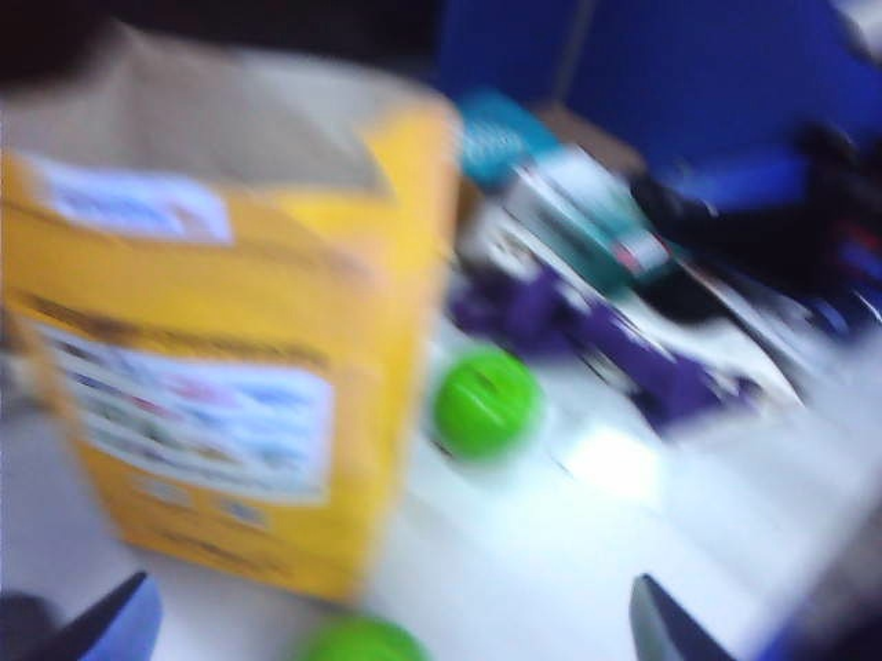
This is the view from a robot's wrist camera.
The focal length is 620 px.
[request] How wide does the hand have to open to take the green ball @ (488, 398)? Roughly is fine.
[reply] About 82 mm
